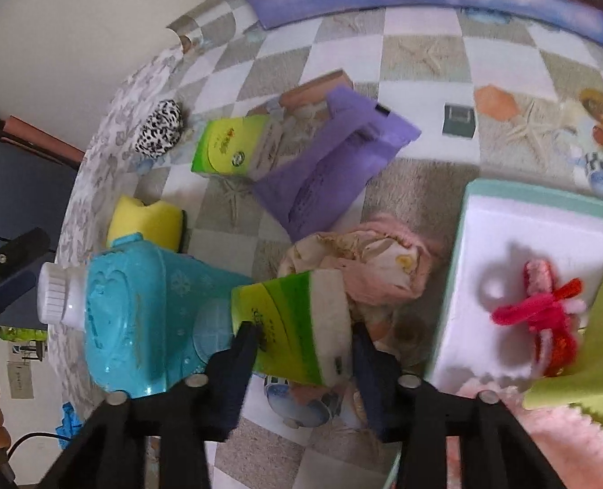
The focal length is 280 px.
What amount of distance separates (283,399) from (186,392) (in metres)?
0.10

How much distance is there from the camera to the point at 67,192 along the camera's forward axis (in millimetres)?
1003

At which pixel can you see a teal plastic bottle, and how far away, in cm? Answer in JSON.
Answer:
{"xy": [137, 312], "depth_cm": 9.5}

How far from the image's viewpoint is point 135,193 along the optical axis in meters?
0.28

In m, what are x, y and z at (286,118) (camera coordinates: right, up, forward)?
(-0.012, 0.098, 0.197)

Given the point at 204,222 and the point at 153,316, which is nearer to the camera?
the point at 153,316

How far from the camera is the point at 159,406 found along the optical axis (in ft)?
0.20

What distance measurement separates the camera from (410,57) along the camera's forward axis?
16.0 cm

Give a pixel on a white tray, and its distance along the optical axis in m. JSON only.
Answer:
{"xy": [519, 195], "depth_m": 0.096}

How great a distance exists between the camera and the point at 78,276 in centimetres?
16.8

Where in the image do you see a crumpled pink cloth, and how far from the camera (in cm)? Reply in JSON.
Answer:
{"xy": [384, 263], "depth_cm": 12.5}

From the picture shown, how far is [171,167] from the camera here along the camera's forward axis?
9.95 inches

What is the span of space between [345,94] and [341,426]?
0.19 metres

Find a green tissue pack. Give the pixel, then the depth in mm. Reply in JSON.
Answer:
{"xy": [295, 321], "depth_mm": 101}

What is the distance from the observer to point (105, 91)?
1.831 ft

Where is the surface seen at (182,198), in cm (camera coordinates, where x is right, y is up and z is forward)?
(-10.8, 4.3, 23.2)

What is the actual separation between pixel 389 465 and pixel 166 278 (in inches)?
6.04

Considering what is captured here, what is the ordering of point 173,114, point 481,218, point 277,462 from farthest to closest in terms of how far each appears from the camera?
point 173,114 → point 277,462 → point 481,218

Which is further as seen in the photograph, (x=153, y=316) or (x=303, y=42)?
(x=303, y=42)

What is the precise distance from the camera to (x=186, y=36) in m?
0.31

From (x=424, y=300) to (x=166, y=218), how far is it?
19.3 centimetres
